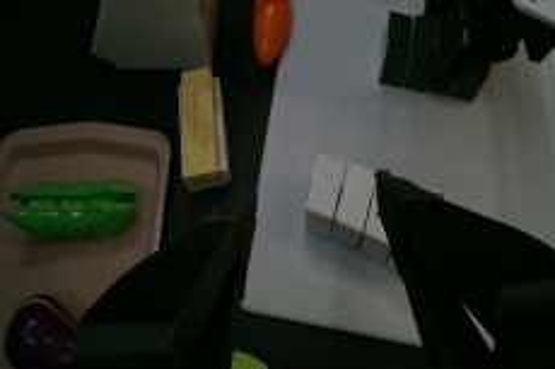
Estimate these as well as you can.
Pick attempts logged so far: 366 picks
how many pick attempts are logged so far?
366 picks have been logged so far.
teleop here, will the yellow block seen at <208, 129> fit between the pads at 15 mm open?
no
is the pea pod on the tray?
Yes, it is.
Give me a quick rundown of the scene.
A dark gripper reaches over a dark table toward a row of white blocks on a pale board, with dark green blocks farther back. To the left, a tan tray holds a green pea pod and a dark purple item that looks like an eggplant. A yellow-topped block and an orange carrot-like item sit between the tray and the board.
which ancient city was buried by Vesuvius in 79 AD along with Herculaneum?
Pompeii was buried in that eruption.
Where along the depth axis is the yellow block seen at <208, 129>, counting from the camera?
The yellow block seen at <208, 129> appears at a camera distance of 299 mm.
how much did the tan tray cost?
Can't tell from the photo.
